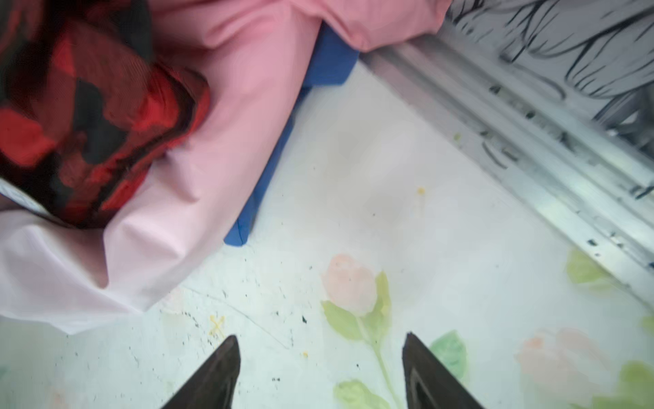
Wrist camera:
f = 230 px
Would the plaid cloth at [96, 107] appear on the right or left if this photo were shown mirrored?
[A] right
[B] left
A
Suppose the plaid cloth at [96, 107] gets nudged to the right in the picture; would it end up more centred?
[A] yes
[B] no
A
